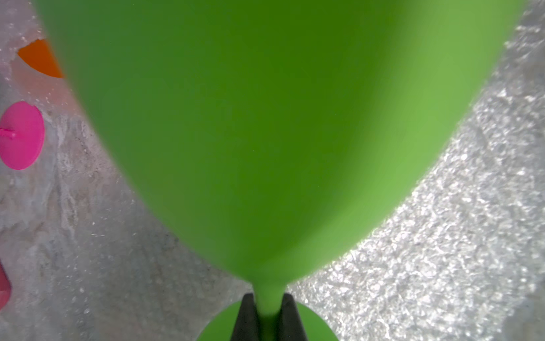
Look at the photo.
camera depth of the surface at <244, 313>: 0.079 m
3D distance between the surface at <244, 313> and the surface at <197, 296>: 0.140 m
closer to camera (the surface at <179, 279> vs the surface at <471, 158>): the surface at <471, 158>
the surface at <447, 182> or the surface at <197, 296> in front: the surface at <447, 182>
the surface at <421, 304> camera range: 0.157 m
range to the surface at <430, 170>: 0.160 m
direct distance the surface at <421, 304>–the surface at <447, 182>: 0.082 m
